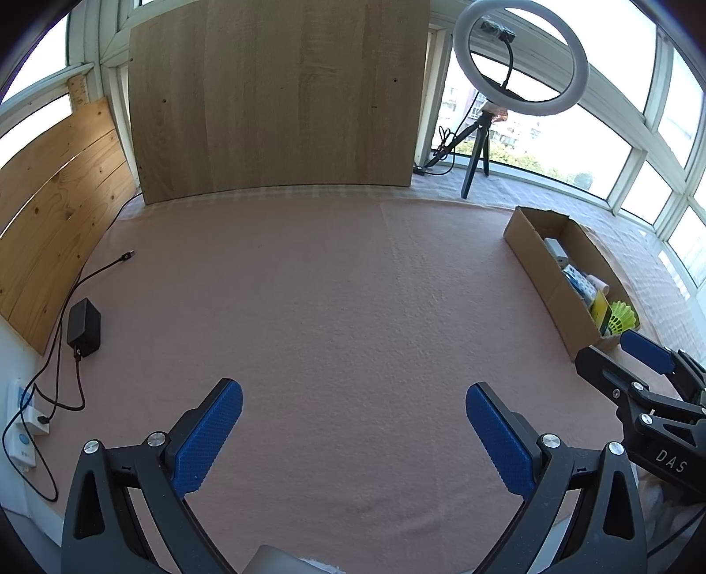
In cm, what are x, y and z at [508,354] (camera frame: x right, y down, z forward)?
(18.0, 6.2, 27.7)

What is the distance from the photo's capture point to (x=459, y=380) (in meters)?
0.256

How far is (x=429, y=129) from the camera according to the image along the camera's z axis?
1.570 ft

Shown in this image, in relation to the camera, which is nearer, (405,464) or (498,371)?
(405,464)

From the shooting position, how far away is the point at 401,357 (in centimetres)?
26.9

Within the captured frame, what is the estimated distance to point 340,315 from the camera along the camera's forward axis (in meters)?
0.295

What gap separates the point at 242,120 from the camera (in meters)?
0.360

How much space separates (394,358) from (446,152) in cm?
48.0

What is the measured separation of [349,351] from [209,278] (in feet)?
0.663

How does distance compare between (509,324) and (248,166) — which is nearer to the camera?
(509,324)

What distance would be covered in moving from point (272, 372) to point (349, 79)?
45.1 cm

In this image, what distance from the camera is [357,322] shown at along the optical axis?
0.954 ft

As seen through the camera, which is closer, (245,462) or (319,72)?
(245,462)

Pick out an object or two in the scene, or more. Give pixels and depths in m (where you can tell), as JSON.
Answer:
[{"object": "cardboard box", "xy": [545, 282], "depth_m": 0.324}, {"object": "yellow-green shuttlecock", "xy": [622, 317]}, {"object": "black adapter", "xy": [84, 326]}, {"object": "white power strip", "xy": [24, 450]}, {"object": "wooden board", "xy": [277, 97], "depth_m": 0.344}]

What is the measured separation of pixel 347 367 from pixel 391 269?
0.146 metres

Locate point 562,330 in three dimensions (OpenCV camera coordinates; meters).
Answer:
(0.288, 0.041, 0.293)

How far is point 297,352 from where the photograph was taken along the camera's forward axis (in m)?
0.264

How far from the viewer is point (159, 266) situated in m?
0.319
